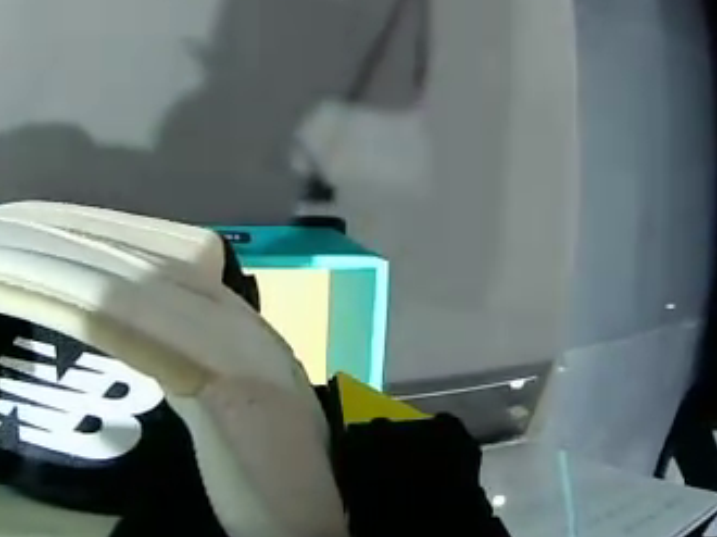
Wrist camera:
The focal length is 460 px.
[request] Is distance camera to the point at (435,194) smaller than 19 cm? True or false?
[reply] False
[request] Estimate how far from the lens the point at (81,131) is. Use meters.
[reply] 0.339 m
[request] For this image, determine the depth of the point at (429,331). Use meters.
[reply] 0.462 m
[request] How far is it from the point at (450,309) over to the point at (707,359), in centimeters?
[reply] 225.9 cm
